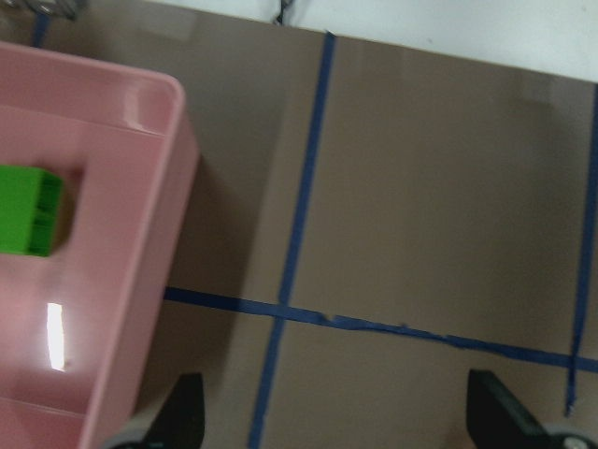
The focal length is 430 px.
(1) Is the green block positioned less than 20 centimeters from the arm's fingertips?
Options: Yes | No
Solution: No
